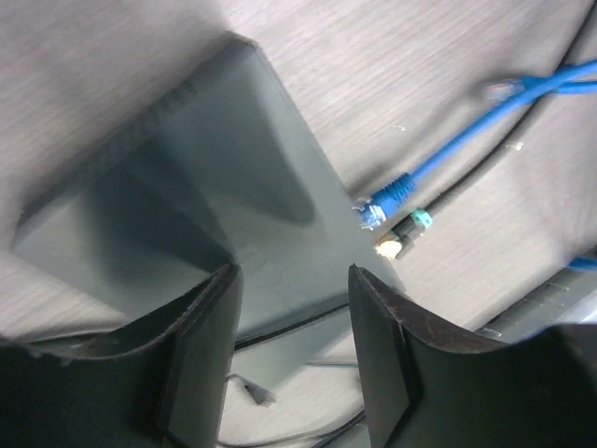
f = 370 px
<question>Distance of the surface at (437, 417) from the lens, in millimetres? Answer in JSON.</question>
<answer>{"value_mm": 62}</answer>
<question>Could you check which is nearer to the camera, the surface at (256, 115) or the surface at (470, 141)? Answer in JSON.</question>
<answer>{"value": "surface at (256, 115)"}</answer>
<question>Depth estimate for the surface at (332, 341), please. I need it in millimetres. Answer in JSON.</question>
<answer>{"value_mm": 211}</answer>
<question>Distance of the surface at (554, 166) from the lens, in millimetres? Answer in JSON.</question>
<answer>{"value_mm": 261}</answer>
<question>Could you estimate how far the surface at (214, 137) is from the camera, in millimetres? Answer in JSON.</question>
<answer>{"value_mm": 121}</answer>
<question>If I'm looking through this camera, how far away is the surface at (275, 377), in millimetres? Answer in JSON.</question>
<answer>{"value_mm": 207}</answer>
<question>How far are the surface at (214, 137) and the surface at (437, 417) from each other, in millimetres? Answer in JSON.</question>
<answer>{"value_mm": 100}</answer>
